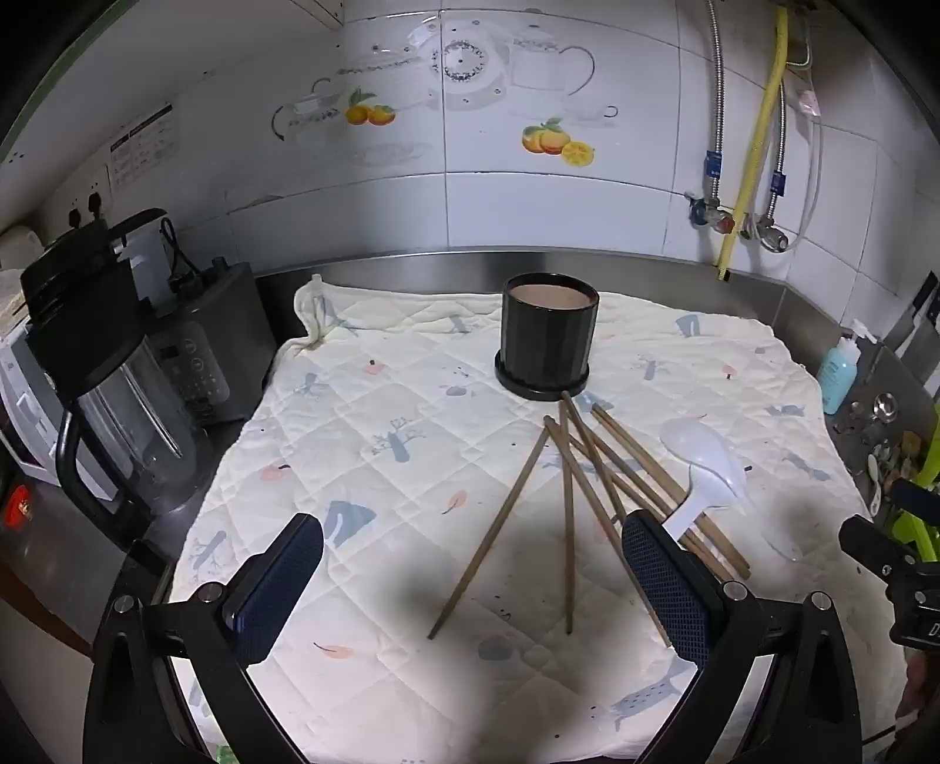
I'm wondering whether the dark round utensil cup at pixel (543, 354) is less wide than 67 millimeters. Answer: no
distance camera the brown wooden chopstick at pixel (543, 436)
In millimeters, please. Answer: 352 millimeters
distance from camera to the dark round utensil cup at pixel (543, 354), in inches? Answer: 14.1 inches
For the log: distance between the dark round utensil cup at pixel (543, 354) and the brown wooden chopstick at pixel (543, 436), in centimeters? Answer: 8.3 centimeters
